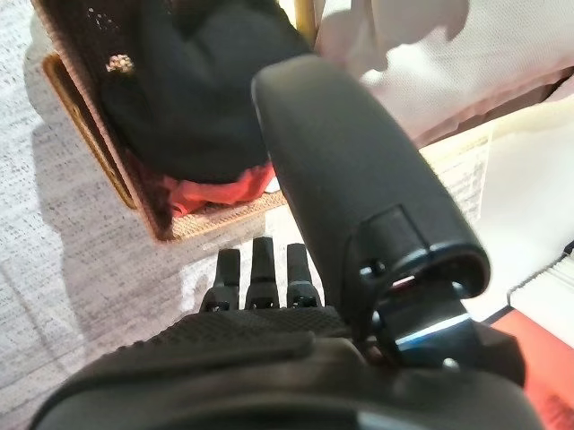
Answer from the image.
<question>Find the depth of point (399, 89).
A. 9.6 centimeters B. 40.8 centimeters C. 19.8 centimeters</question>
<answer>B</answer>
<question>Work out how far point (546, 69) is from point (341, 28).
A. 14.1 centimeters B. 30.8 centimeters C. 67.4 centimeters D. 147.1 centimeters</question>
<answer>B</answer>
<question>From the viewpoint of this shot, is point (381, 90) under 90 centimeters away?
A. No B. Yes</question>
<answer>B</answer>
